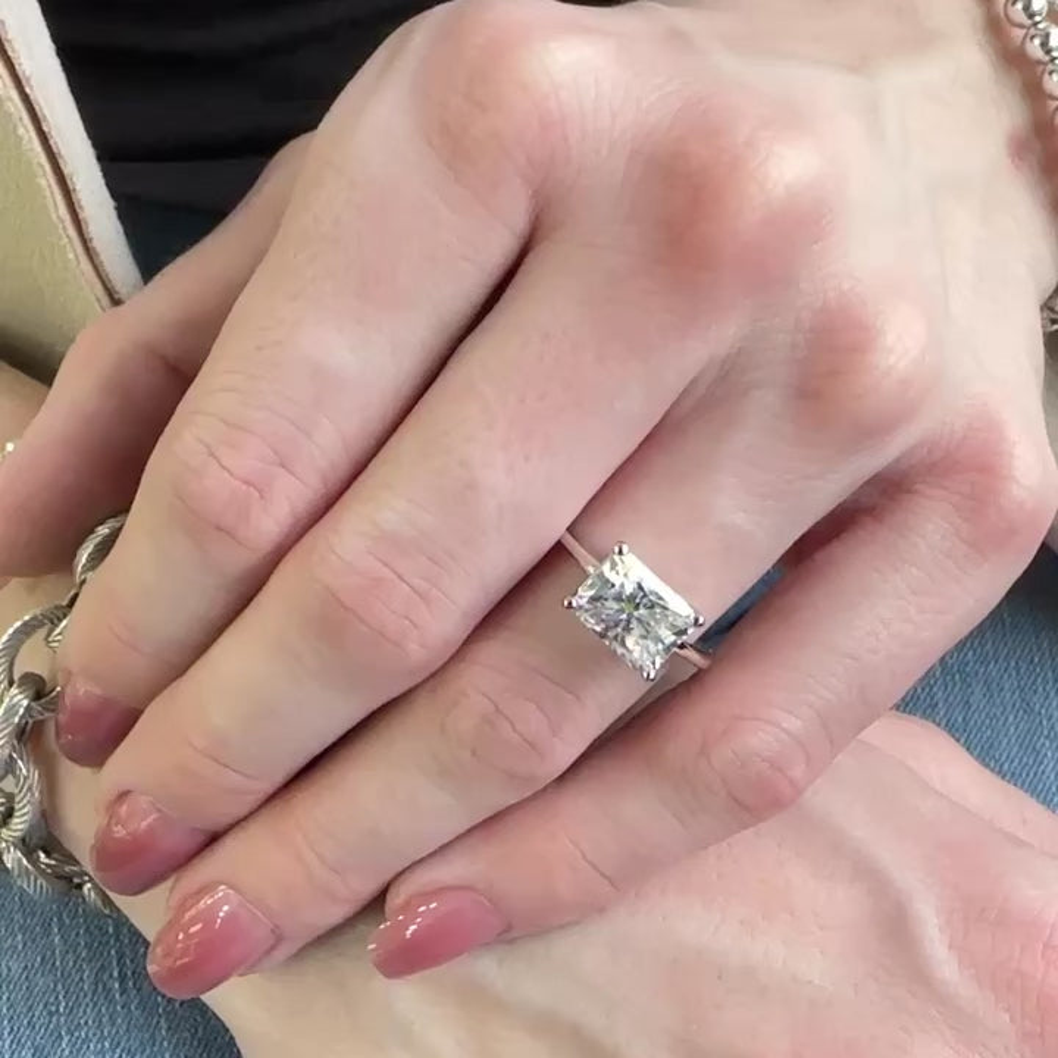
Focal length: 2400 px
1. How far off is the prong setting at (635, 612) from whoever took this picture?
approx. 19.2 cm
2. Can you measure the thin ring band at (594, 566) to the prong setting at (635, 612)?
approx. 0.5 cm
